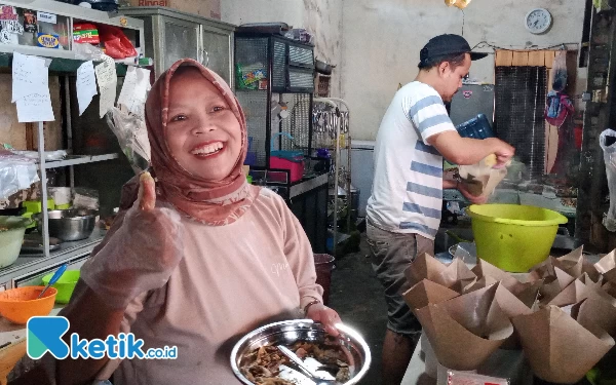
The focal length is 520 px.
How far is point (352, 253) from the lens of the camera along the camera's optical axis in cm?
647

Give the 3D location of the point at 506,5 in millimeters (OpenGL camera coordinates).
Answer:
(2919, 2745, -7602)

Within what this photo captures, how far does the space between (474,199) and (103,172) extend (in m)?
2.57

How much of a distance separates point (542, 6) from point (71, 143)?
6.73 metres

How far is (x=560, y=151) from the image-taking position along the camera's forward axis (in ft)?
24.1

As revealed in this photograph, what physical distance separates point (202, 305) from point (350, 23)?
24.7ft

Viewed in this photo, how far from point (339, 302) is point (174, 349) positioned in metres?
3.64

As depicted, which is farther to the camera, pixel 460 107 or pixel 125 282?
pixel 460 107

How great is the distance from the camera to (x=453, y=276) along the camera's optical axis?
151cm

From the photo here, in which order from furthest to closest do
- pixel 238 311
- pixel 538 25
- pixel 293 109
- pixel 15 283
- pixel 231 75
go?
pixel 538 25, pixel 293 109, pixel 231 75, pixel 15 283, pixel 238 311

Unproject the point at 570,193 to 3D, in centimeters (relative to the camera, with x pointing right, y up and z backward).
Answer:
(286, -1, -564)

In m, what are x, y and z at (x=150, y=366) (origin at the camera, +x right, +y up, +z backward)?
(-0.42, -0.46, -1.37)

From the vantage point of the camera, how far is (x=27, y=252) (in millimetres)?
2812

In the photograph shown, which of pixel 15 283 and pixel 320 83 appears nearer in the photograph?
pixel 15 283

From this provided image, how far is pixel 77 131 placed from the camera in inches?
145

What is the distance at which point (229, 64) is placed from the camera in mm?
4652

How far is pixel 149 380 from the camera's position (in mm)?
1377

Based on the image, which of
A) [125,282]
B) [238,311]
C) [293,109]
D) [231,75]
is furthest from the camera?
[293,109]

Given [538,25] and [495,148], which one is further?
[538,25]

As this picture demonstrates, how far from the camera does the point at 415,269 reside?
1525mm

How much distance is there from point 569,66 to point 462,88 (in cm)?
167

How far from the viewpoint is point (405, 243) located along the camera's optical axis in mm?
2764

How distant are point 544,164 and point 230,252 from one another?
276 inches
